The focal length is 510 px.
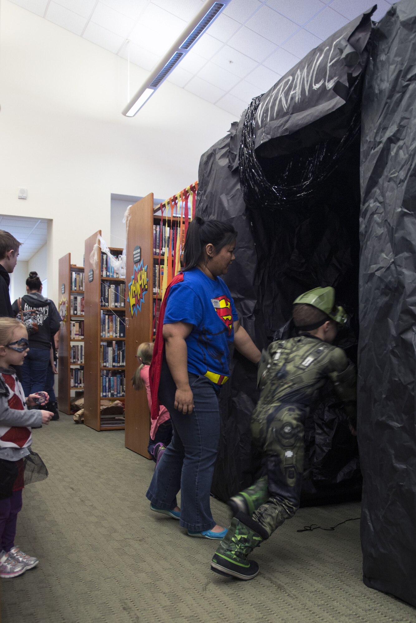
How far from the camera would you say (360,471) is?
8.18 ft

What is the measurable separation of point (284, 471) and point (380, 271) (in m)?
0.72

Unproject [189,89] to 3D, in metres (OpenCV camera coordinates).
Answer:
(-0.26, -3.18, 7.38)

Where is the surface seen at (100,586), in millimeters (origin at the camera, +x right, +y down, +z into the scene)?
(-339, 866, 1623)

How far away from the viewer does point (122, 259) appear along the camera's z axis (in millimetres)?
4922

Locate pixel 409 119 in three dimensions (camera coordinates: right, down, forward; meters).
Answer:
(0.57, -0.54, 1.45)

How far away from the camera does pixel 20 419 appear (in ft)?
5.43

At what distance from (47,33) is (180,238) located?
493cm

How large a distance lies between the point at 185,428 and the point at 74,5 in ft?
20.1

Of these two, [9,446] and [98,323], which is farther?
[98,323]

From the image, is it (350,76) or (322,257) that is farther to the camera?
(322,257)

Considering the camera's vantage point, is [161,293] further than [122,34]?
No

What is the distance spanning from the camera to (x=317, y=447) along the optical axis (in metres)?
2.44

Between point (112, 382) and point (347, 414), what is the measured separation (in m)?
3.40

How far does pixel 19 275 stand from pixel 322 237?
439 inches

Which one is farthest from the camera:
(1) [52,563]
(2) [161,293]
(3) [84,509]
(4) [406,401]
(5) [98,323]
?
(5) [98,323]

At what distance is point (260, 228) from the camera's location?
7.72 ft

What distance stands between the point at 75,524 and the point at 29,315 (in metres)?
3.17

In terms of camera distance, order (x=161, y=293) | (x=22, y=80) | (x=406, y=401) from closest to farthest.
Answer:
(x=406, y=401), (x=161, y=293), (x=22, y=80)

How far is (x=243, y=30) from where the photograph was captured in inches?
220

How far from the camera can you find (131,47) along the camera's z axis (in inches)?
267

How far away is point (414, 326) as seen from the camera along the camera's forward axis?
1425mm

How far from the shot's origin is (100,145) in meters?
6.93
